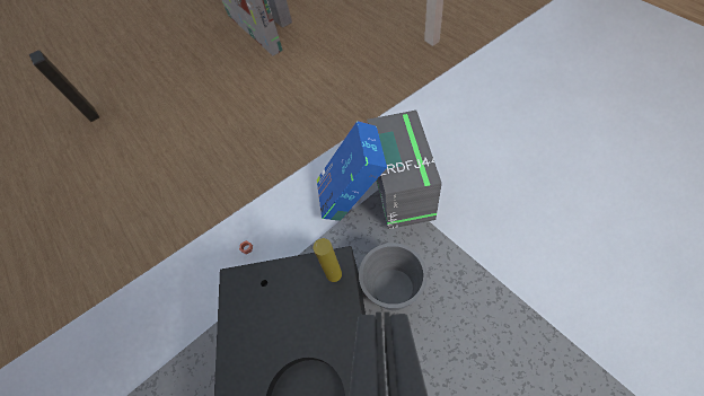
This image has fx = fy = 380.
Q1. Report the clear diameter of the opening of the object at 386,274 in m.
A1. 0.04

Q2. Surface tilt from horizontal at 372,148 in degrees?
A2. 34

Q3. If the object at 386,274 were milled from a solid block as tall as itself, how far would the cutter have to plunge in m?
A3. 0.03

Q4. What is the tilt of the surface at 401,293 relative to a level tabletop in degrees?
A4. 0

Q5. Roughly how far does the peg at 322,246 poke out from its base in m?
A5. 0.04

